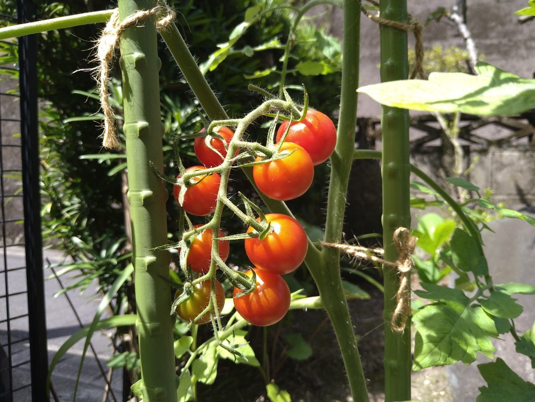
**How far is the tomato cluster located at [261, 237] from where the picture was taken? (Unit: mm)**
262 mm

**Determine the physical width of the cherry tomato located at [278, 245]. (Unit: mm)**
28 mm

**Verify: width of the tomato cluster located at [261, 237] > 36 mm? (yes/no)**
Yes

